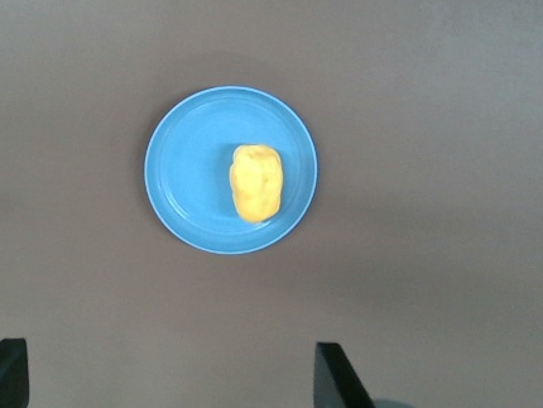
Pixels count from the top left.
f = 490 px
gripper opening for the potato: 5.9 centimeters
the potato end-to-end length: 8.7 centimeters
measured distance the potato @ x=256, y=181 to the plate @ x=187, y=166: 9.2 centimeters
